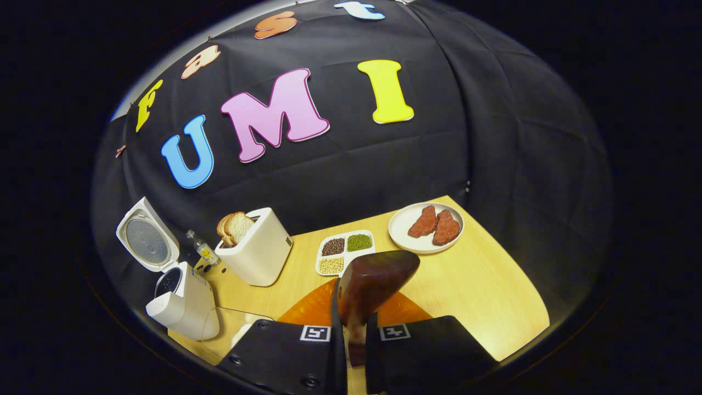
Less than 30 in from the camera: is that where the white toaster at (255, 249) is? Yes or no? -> Yes.
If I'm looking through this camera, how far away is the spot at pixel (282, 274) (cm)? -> 42.8 cm.
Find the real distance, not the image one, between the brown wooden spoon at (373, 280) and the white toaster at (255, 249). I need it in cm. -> 40.3 cm.
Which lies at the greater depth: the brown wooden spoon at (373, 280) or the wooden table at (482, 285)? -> The wooden table.
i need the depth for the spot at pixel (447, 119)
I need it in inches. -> 21.7 in.
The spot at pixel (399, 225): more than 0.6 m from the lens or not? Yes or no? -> No.
